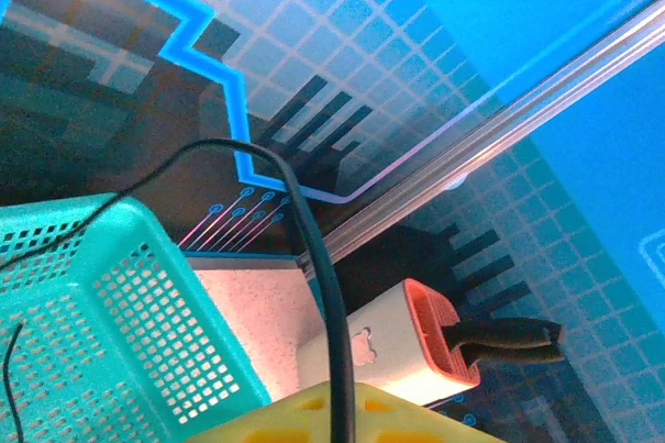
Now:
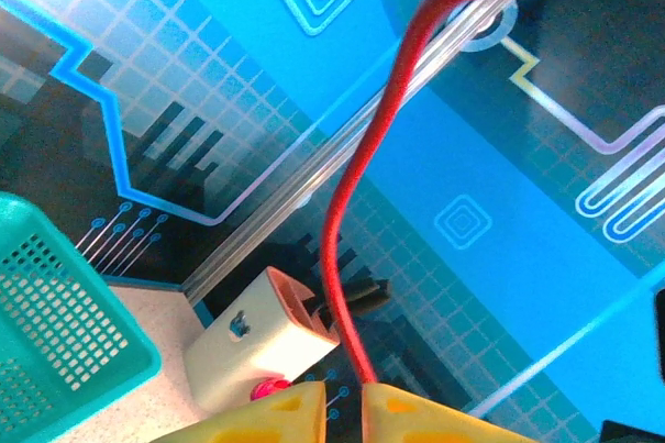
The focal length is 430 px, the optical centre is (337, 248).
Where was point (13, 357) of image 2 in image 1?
[123, 381]
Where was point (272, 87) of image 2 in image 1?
[448, 48]
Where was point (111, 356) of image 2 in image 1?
[220, 398]
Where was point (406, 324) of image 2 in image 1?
[566, 368]
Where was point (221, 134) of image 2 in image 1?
[370, 110]
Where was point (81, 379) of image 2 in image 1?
[189, 414]
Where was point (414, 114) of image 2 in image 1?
[644, 82]
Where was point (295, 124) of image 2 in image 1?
[466, 93]
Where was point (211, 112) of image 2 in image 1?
[362, 85]
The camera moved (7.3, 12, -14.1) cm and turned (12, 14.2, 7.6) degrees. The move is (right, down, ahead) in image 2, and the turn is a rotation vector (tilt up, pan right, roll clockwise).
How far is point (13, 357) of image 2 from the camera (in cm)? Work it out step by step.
Match in image 1: (123, 381)
Lens distortion: small
Without the rotation = (123, 381) rotated by (-12, -14.2, -7.6) degrees = (-35, 572)
Shift in y = 572 − 357 = 215 px
Pixels from centre = 572 − 248 = 324 px
Depth = (focal length × move down − pixels from centre × move ahead) ÷ shift = (430 × 12 − 324 × (-14.1)) ÷ 215 = (5160 − (-4568.4)) ÷ 215 = 9728.4 ÷ 215 = 45.2 cm
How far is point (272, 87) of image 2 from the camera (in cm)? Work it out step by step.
Match in image 1: (448, 48)
Lens distortion: small
Without the rotation = (448, 48) rotated by (-12, -14.2, -7.6) degrees = (316, 148)
Shift in y = 148 − 87 = 61 px
Pixels from centre = 148 − 248 = -100 px
Depth = (focal length × move down − pixels from centre × move ahead) ÷ shift = (430 × 12 − (-100) × (-14.1)) ÷ 61 = (5160 − 1410) ÷ 61 = 3750 ÷ 61 = 61.5 cm
